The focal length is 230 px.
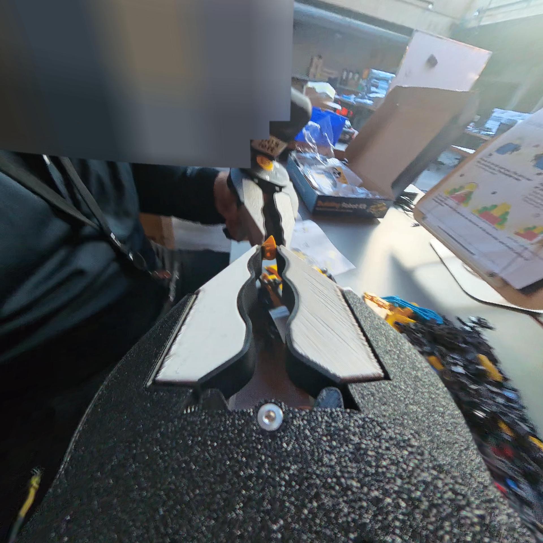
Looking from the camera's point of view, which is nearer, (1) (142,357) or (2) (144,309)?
(1) (142,357)

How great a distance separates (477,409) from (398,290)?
0.688 ft

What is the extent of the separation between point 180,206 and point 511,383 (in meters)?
0.581

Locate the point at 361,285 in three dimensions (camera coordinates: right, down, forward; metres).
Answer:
(0.166, 0.026, 0.421)

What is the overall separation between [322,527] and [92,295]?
0.332m

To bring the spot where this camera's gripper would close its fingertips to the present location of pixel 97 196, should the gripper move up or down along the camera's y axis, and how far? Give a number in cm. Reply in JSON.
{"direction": "up", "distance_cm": 8.1}

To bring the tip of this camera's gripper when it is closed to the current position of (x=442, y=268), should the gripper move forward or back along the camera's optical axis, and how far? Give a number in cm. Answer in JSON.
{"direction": "forward", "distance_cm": 36.7}

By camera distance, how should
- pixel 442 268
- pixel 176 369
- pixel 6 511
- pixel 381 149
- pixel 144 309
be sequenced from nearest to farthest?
pixel 176 369 → pixel 6 511 → pixel 144 309 → pixel 442 268 → pixel 381 149

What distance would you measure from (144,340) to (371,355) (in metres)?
0.072

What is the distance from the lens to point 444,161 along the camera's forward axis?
14.543ft

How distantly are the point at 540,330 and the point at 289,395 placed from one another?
0.500 metres

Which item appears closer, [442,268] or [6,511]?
[6,511]

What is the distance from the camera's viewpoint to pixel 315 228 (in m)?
0.507

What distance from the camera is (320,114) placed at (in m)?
0.841

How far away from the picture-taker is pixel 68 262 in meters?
0.256

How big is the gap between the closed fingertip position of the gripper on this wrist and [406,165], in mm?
581

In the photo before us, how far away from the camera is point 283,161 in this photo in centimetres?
86.9

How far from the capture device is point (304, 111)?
245 millimetres

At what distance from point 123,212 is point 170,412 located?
355 millimetres

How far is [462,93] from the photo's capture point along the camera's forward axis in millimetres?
498

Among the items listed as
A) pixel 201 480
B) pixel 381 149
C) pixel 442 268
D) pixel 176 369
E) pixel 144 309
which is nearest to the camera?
pixel 201 480

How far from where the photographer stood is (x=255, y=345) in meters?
0.293

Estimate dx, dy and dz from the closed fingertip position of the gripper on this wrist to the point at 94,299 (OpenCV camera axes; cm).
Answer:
(-21.8, 4.9, 12.7)

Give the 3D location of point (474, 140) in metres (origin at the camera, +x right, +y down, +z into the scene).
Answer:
(3.221, -2.070, 3.606)

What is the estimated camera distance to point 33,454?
0.781 ft

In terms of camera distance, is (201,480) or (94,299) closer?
(201,480)

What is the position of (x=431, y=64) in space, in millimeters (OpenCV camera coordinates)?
(1679, -2182, 2396)
